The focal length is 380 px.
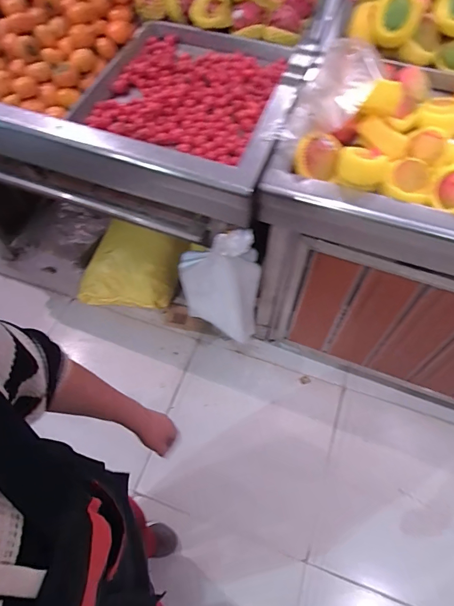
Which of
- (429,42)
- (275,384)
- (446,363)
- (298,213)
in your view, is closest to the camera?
(298,213)

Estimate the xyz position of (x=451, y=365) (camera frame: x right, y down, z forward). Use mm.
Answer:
(678, 189, 1148)

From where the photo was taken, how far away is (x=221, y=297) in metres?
1.204

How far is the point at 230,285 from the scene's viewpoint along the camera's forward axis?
1168 millimetres

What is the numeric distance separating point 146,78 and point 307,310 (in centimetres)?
82.2

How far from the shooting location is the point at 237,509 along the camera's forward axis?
1237 millimetres

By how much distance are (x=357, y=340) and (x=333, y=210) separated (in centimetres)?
57.8

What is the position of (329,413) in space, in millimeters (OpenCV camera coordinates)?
(373, 400, 1380)

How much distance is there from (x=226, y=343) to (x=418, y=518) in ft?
2.836

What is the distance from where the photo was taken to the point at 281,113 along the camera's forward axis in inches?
34.96

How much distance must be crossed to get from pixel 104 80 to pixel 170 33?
0.250 metres

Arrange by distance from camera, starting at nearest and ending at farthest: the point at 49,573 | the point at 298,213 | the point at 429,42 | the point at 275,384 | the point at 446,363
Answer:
the point at 49,573, the point at 298,213, the point at 429,42, the point at 446,363, the point at 275,384

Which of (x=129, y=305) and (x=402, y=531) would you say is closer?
(x=402, y=531)

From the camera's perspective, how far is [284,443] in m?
1.334

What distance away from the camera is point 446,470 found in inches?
50.79

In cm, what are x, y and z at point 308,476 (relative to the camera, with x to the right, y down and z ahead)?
(27.5, 58.5, 128.5)

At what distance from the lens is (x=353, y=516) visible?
48.29 inches

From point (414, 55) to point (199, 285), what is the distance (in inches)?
32.91

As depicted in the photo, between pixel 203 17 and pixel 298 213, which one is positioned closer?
pixel 298 213

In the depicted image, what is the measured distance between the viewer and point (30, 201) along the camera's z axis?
66.40 inches

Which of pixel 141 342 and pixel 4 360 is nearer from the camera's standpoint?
pixel 4 360

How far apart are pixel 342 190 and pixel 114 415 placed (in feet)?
2.108

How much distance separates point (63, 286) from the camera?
1641mm
